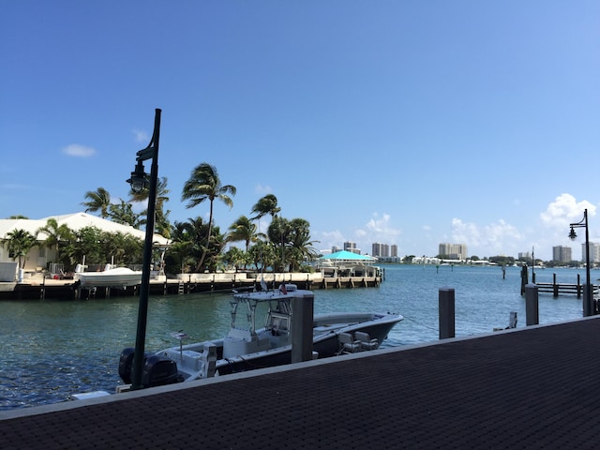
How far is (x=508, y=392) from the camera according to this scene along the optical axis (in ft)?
19.0

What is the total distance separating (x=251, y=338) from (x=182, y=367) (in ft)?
6.15

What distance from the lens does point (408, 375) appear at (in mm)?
6516

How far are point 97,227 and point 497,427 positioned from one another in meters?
41.6

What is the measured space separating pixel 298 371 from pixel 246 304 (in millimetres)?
5282

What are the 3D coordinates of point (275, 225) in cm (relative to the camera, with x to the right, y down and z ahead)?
(-373, 7, 6431)

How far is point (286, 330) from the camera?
12031 millimetres

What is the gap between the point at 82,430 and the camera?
4055 mm

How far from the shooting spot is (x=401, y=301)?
132ft

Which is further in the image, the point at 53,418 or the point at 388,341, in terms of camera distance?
the point at 388,341

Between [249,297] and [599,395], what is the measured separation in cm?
779

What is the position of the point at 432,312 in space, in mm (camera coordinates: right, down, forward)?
(9835, 6499, 31781)

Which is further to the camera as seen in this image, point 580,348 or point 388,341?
point 388,341

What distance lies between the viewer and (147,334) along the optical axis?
63.7 feet

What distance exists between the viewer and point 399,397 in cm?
542

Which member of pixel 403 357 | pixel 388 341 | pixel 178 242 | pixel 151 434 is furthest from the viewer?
pixel 178 242

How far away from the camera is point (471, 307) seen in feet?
118

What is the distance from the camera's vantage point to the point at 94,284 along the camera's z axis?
107 ft

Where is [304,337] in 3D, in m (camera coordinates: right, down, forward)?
(0.08, 2.01, 7.70)

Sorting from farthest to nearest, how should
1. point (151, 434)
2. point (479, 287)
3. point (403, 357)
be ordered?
point (479, 287) > point (403, 357) > point (151, 434)

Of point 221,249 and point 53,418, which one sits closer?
point 53,418

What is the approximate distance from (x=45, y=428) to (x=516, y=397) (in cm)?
545

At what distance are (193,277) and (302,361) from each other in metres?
35.2
